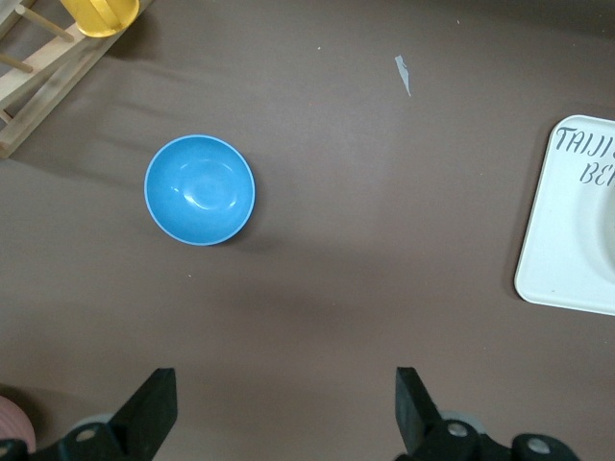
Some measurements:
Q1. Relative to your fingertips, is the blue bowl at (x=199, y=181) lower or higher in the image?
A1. higher

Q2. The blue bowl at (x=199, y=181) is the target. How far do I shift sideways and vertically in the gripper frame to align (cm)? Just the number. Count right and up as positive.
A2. (-13.8, 10.3)

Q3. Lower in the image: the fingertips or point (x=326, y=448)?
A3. point (x=326, y=448)

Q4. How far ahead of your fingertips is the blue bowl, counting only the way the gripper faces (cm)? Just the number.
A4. 33.8

